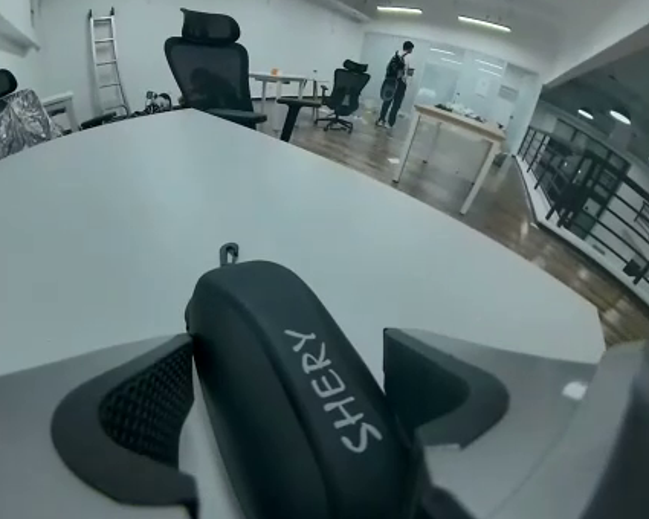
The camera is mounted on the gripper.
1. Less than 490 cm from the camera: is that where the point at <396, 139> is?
yep
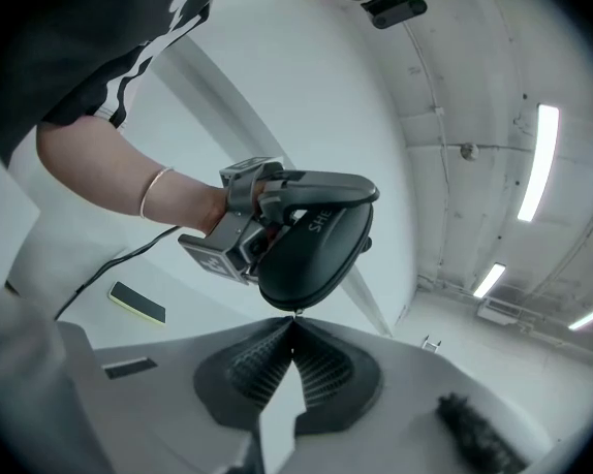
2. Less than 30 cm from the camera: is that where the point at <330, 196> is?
yep
